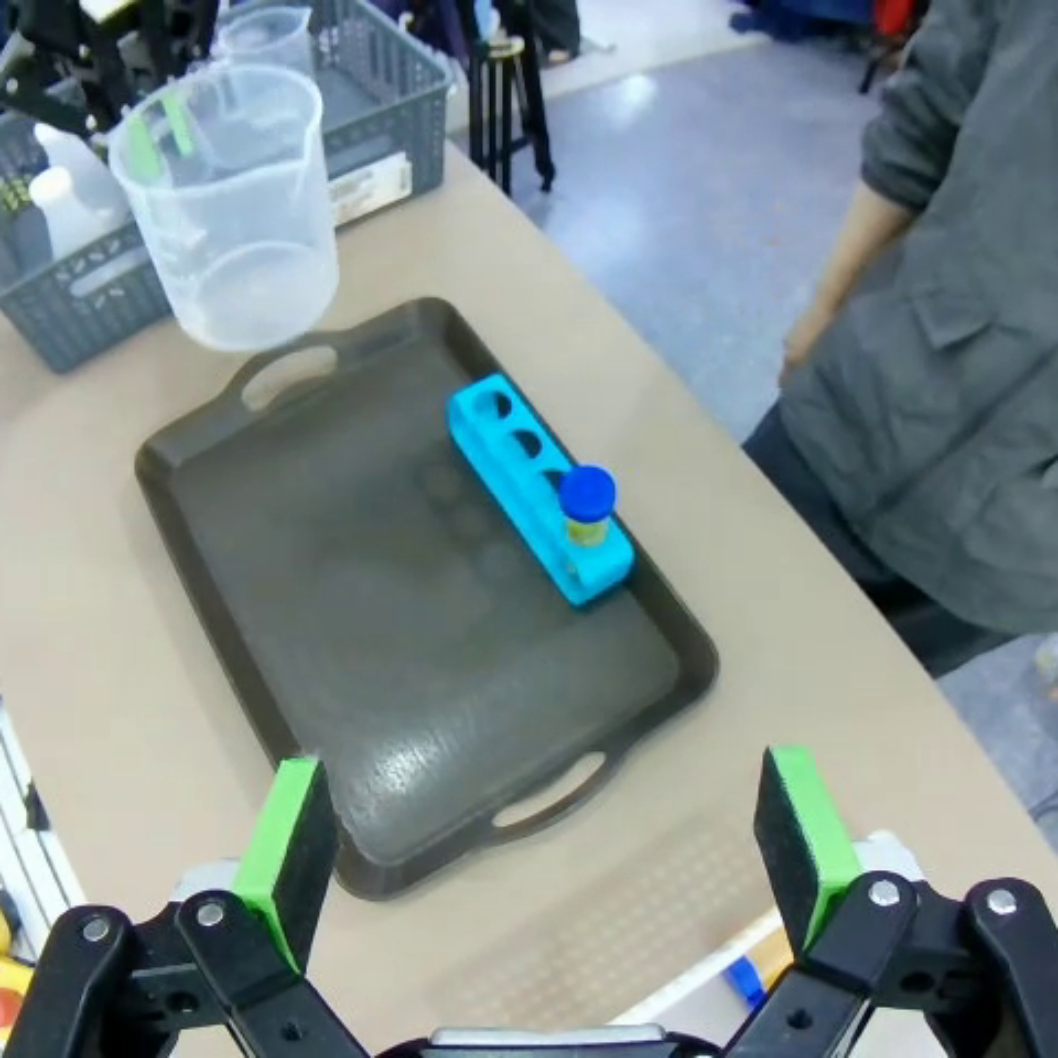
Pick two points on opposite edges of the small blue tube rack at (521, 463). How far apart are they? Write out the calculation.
Real size: about 17.5 cm
Edge pixels: (468, 386), (611, 588)
Apparent size = sqrt((611 - 468)^2 + (588 - 386)^2) = 247 px
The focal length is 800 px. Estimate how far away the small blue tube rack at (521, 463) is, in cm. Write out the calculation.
Depth = focal length * real size / apparent size = 800 * 17.5 / 247 = 56.7 cm
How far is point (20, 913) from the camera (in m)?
0.564
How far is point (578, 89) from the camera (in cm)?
221.6
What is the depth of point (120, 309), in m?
0.615
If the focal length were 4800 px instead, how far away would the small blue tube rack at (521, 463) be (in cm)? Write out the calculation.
Depth = focal length * real size / apparent size = 4800 * 17.5 / 247 = 340.1 cm
